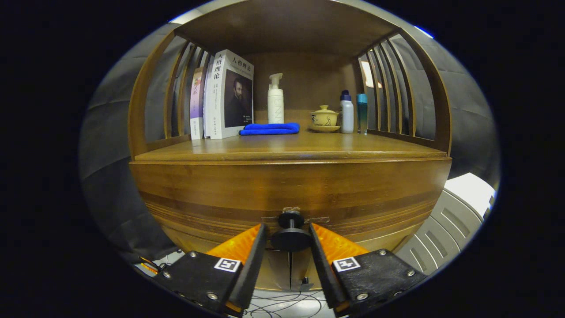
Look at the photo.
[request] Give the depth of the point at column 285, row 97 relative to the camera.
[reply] 438 millimeters.
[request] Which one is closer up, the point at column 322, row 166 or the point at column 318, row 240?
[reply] The point at column 318, row 240.
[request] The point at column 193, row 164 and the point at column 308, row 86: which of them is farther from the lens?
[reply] The point at column 308, row 86.
